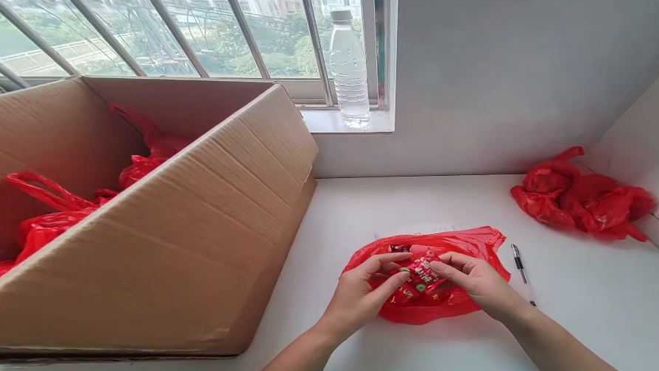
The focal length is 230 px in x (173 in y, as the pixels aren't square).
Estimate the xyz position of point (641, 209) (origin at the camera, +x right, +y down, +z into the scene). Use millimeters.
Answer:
(643, 55, 325)

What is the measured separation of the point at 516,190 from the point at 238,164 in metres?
0.557

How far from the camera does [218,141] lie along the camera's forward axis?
0.293m

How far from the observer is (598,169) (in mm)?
436

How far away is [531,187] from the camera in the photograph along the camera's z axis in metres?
0.435

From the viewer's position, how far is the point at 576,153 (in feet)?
1.513

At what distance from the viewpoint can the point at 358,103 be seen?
51.2 centimetres

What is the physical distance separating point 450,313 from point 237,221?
1.001ft

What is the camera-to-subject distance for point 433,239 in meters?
0.340

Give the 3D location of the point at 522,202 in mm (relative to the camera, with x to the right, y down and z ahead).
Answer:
(420, 43, 421)

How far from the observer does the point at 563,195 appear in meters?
0.423

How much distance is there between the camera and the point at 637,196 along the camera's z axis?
1.073 feet

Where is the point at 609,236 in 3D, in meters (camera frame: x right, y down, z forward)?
(0.550, 0.126, 0.318)

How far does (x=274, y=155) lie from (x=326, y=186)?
0.891 feet

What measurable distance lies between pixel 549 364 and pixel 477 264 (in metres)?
0.158

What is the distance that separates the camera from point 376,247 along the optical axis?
0.347 meters
